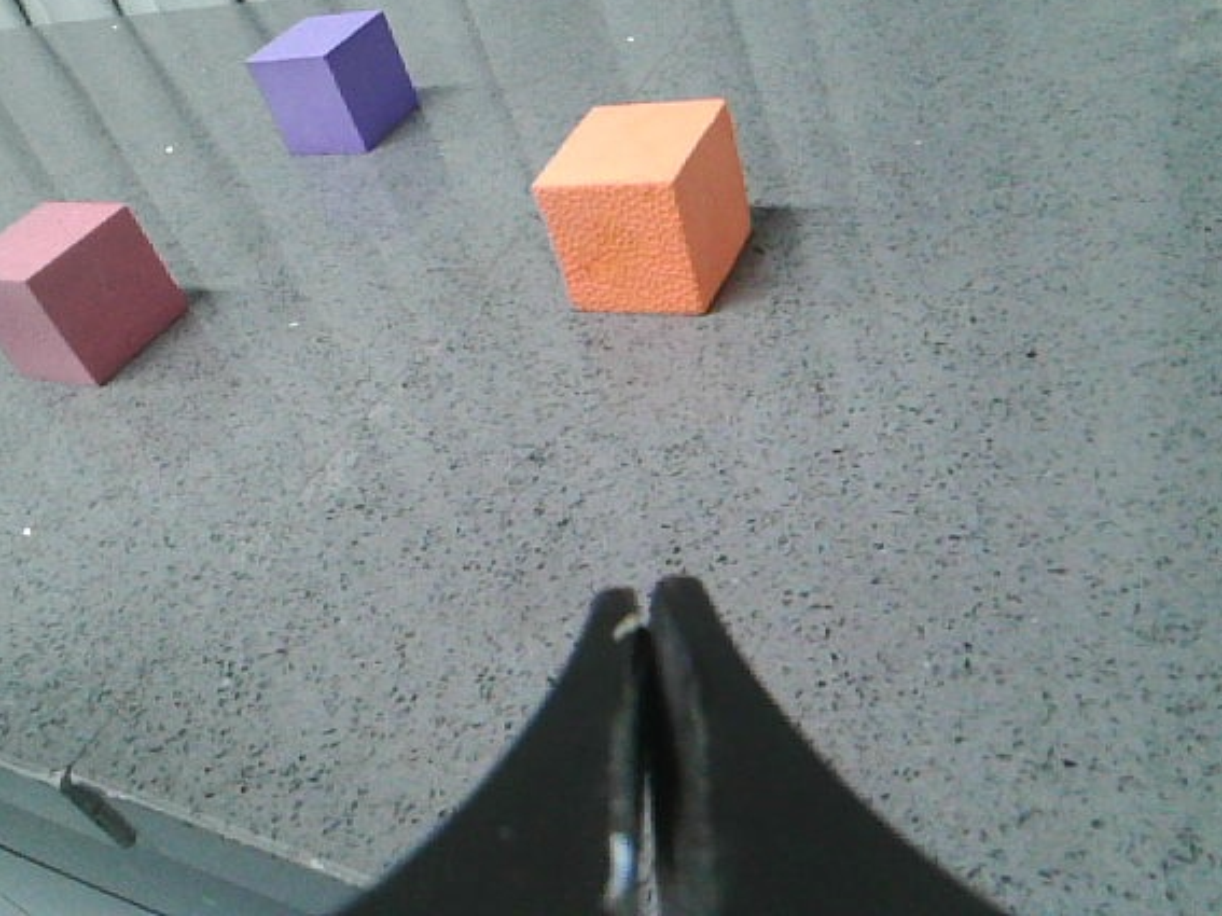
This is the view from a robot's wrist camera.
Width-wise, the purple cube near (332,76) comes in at 79 millimetres.
